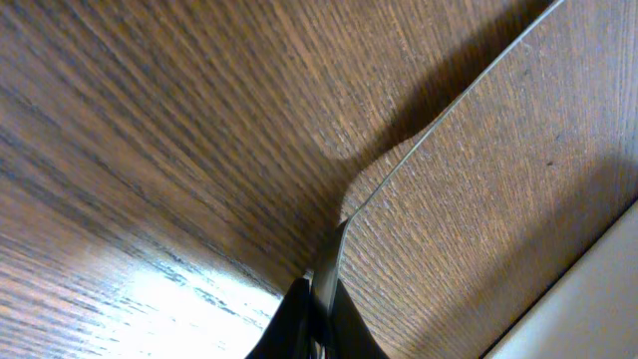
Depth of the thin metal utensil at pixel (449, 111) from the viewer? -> approx. 0.096 m
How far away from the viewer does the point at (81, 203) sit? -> approx. 0.063 m
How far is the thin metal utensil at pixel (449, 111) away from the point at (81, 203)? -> approx. 0.094 m
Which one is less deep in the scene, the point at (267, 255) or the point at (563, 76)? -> the point at (267, 255)
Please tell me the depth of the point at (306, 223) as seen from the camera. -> approx. 0.089 m
